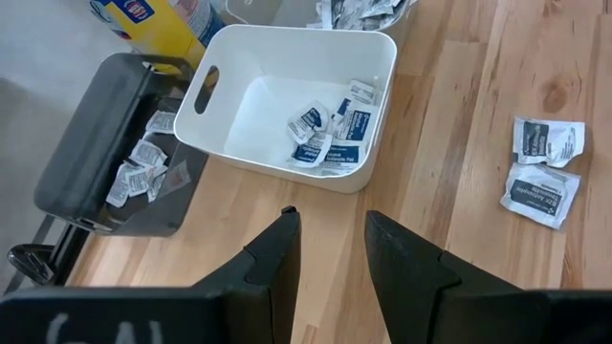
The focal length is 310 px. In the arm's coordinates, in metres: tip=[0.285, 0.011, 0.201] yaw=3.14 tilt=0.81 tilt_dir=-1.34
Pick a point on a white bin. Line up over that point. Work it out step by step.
White bin: pixel (285, 66)
Spot straight below the gripper: (371, 282)
Offset right in the image ≈ -0.075 m
Offset up in the image ≈ 0.235 m
Image right, in the arm's axes = (cos(yaw), sin(yaw)) = (cos(3.14), sin(3.14)) = (-1.000, 0.002)
Image up, in the arm's axes = (-sin(yaw), cos(yaw)) = (-0.002, -1.000)
Move = offset right × image right + offset up × image up = -0.075 × (-1.000, 0.002) + 0.235 × (-0.002, -1.000) = (0.075, -0.235) m
Target = tip + move = (0.285, 0.011) + (0.075, -0.235) = (0.360, -0.224) m
Length of the move = √(0.075² + (-0.235)²) = 0.247 m
Lined up before the move (within 0.02 m)? 0.247 ≥ 0.02, so no
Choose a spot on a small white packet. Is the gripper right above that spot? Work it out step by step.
Small white packet: pixel (540, 186)
Spot straight below the gripper: (371, 282)
Offset right in the image ≈ 0.153 m
Offset up in the image ≈ 0.073 m
Image right, in the arm's axes = (cos(yaw), sin(yaw)) = (cos(3.14), sin(3.14)) = (-1.000, 0.002)
Image up, in the arm's axes = (-sin(yaw), cos(yaw)) = (-0.002, -1.000)
Move = offset right × image right + offset up × image up = 0.153 × (-1.000, 0.002) + 0.073 × (-0.002, -1.000) = (-0.153, -0.073) m
Target = tip + move = (0.285, 0.011) + (-0.153, -0.073) = (0.132, -0.062) m
Length of the move = √((-0.153)² + (-0.073)²) = 0.170 m
Lined up (within 0.02 m)? 0.170 ≥ 0.02, so no
